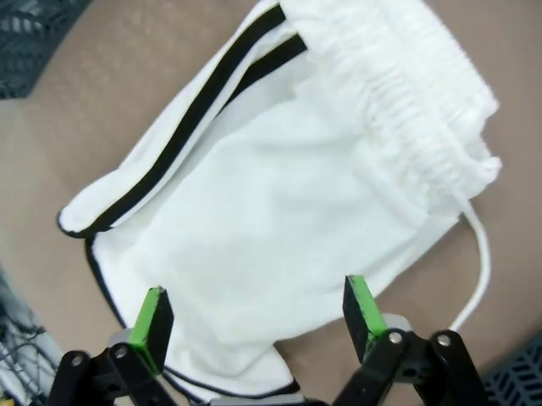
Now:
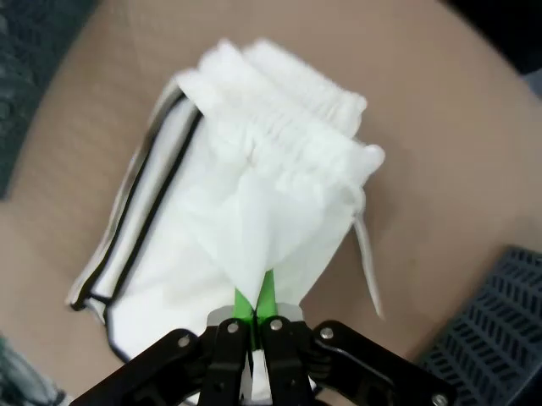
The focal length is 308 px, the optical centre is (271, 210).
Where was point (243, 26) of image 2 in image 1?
out of view
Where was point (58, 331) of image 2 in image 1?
[51, 260]
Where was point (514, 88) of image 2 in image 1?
out of view
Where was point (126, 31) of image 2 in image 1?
out of view
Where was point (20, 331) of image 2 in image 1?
[11, 250]
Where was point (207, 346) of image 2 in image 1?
on the gripper
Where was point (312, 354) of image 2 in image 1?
on the gripper
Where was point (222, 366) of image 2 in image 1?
on the gripper
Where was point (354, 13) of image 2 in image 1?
out of view
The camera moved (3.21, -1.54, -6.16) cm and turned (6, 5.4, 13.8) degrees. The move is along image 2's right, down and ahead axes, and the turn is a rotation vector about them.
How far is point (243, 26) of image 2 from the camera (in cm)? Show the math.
Match in image 1: out of view, so can't triangulate
Depth ≈ 21.6 cm
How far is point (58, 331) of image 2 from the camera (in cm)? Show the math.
Match in image 1: (51, 260)
Lens distortion: too large to triangulate
Depth ≈ 27.8 cm
